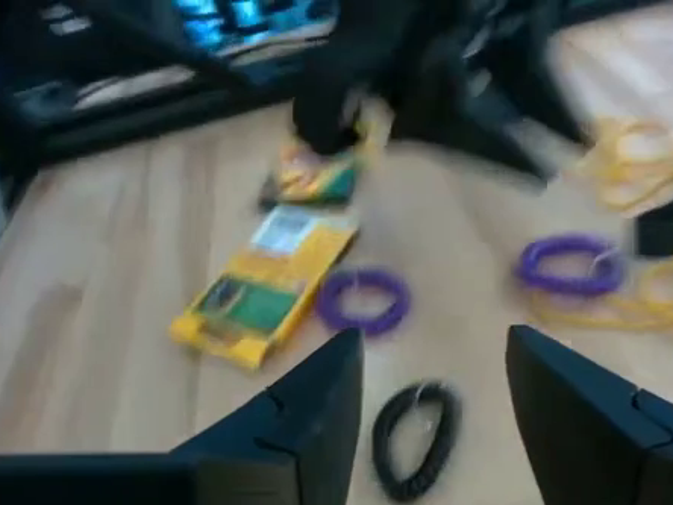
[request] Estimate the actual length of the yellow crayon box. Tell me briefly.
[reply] Roughly 11.6cm.
